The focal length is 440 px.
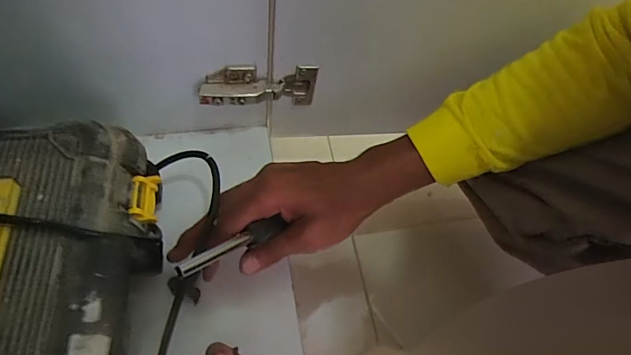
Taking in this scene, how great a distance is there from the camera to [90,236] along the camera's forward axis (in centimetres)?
31.4

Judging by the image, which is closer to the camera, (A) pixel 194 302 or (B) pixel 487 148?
(B) pixel 487 148

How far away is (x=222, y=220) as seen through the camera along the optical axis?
35.5 centimetres

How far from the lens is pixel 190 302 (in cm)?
41.9

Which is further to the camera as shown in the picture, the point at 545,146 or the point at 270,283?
the point at 270,283

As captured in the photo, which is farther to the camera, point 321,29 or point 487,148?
point 321,29

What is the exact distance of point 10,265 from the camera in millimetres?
308

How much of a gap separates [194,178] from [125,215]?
13.6cm

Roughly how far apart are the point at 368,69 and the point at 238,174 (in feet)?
0.632

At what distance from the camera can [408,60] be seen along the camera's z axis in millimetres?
446

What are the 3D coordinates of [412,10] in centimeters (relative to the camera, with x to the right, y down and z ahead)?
(8.7, -14.8, 39.2)

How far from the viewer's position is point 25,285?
0.301 metres

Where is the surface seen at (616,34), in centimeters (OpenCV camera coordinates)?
(23.2, -11.0, 33.9)

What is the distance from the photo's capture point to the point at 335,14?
389 millimetres

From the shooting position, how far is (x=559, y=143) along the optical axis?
0.371 m

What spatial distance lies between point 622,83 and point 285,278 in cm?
33.2

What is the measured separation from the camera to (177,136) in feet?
1.649

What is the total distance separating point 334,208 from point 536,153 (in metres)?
0.180

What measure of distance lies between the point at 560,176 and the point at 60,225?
405 millimetres

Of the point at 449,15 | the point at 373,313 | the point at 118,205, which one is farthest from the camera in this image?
the point at 373,313

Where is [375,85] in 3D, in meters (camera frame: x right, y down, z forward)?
(0.065, -0.099, 0.472)

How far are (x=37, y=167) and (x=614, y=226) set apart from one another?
47.4 centimetres

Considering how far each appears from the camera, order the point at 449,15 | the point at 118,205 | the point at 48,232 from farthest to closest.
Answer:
1. the point at 449,15
2. the point at 118,205
3. the point at 48,232
